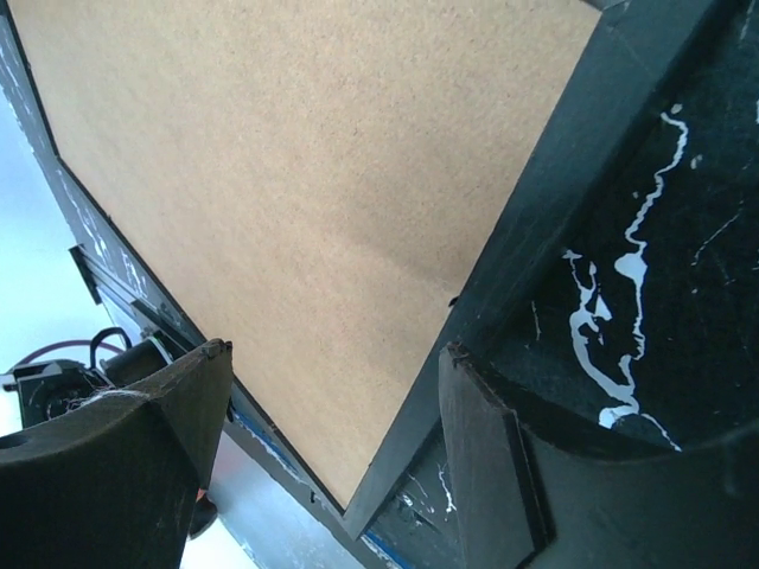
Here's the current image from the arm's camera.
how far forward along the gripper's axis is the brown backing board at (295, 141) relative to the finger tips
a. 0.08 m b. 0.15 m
a. 0.08 m
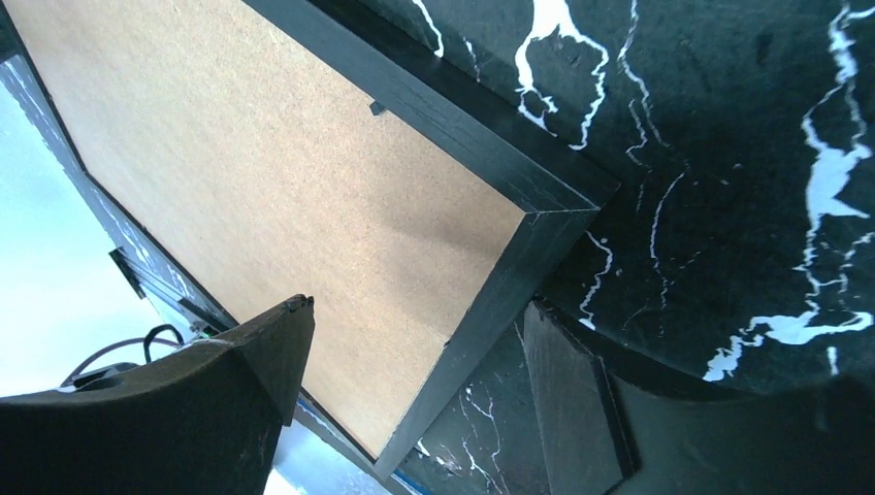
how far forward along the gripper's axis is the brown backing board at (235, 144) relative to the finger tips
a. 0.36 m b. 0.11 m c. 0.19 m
b. 0.11 m
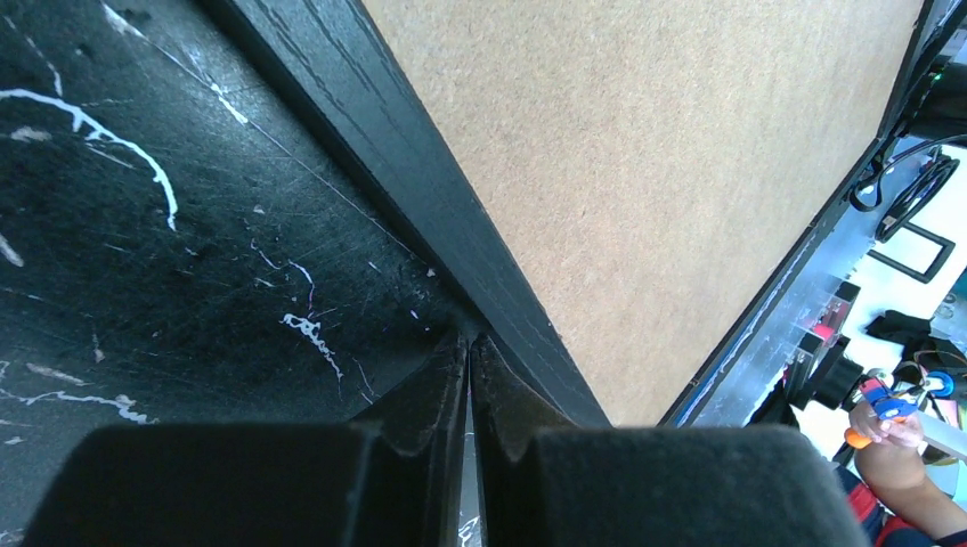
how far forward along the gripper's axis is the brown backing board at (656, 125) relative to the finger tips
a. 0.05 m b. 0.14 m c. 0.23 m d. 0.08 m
a. 0.05 m
